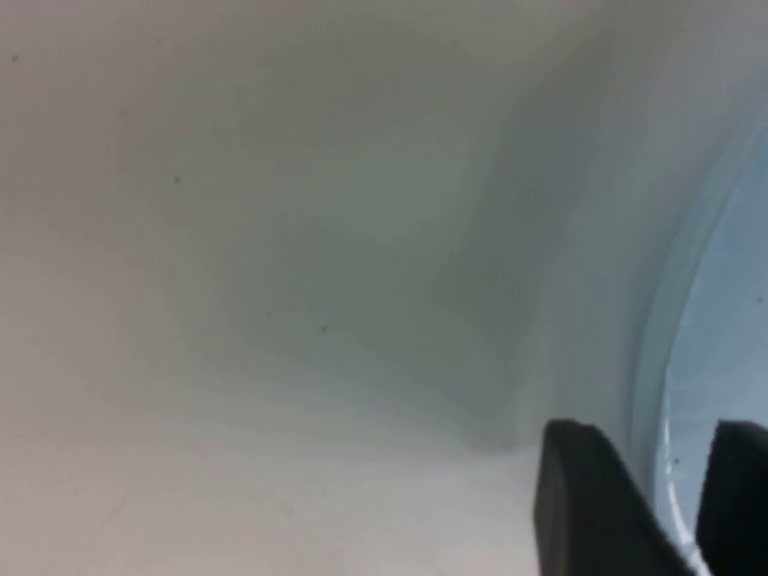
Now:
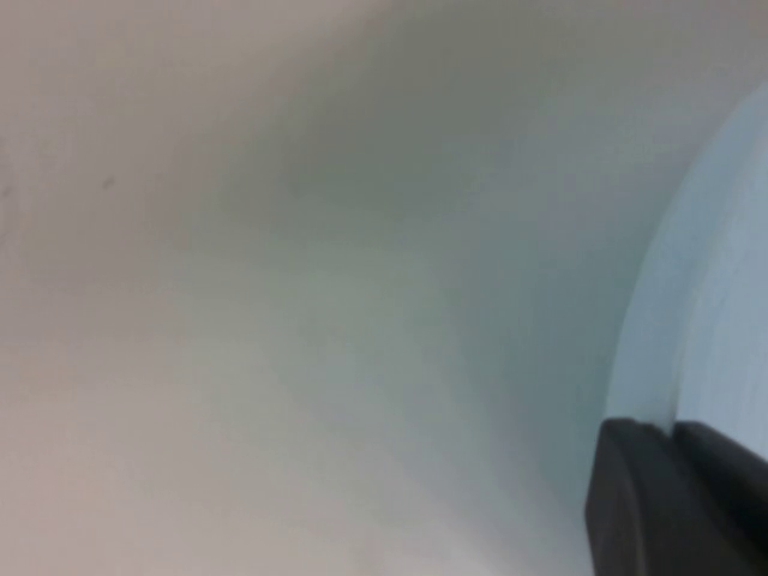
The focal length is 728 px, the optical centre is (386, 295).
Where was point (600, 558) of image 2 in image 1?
on the gripper
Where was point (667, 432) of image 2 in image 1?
on the gripper
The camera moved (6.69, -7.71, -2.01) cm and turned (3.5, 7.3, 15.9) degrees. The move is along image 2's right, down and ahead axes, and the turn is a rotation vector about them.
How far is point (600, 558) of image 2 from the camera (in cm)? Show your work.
Same point in image 1: it moves with the camera, so can't triangulate
Estimated depth ≈ 11.1 cm
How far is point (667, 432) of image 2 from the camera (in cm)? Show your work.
Same point in image 1: it moves with the camera, so can't triangulate
Estimated depth ≈ 11.1 cm
